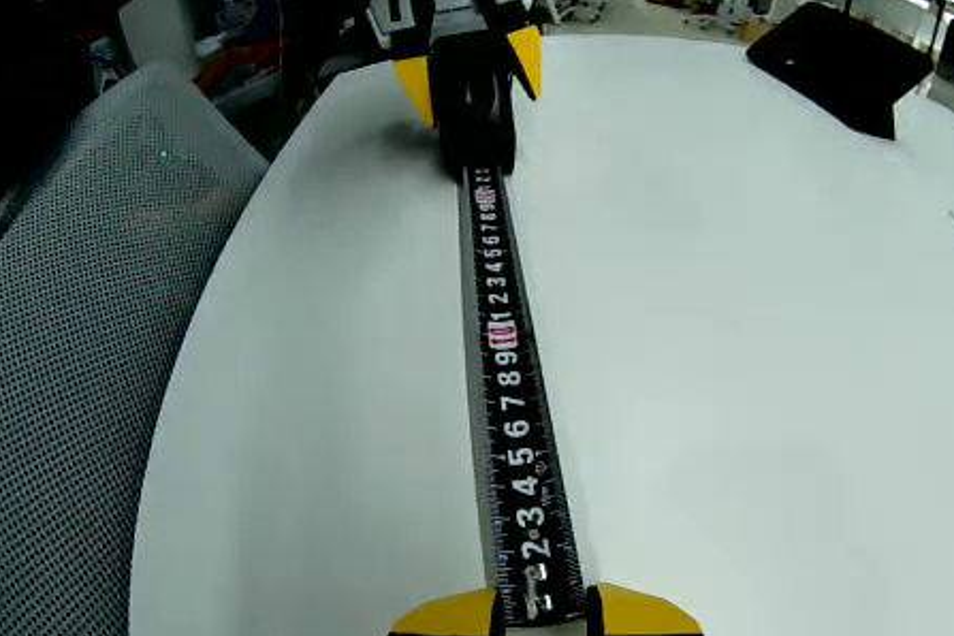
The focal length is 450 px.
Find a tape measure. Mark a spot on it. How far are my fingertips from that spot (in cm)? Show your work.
Where the fingertips would meet: at (559, 573), depth: about 12.5 cm
Tape measure: at (538, 581), depth: about 11.8 cm
Forward = object depth - fingertip depth = 11.8 - 12.5 = -0.7 cm
Right of the fingertips: about -0.6 cm
Down from the fingertips: about -0.1 cm
Total distance = sqrt(forward^2 + right^2 + down^2) = sqrt((-0.7)^2 + (-0.6)^2 + (-0.1)^2) = 0.9 cm
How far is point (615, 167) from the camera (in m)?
0.263
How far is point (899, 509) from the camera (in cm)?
13.3
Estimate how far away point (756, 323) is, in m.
0.187
